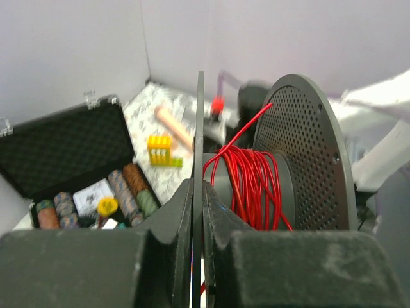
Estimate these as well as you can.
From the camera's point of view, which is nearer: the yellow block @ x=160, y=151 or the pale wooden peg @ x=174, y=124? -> yellow block
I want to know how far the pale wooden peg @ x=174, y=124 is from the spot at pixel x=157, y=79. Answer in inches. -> 11.8
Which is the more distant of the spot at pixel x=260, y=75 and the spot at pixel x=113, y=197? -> spot at pixel x=260, y=75
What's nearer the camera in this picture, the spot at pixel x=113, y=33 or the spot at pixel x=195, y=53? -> spot at pixel x=113, y=33
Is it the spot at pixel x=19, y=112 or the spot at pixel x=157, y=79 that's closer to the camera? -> spot at pixel x=19, y=112
